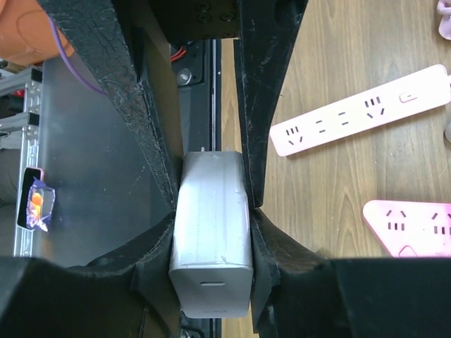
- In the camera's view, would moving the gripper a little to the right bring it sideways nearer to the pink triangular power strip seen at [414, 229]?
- Yes
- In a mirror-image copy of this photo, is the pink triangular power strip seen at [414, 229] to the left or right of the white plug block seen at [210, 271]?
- Left
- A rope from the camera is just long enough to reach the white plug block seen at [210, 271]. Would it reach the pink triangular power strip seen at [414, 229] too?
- No
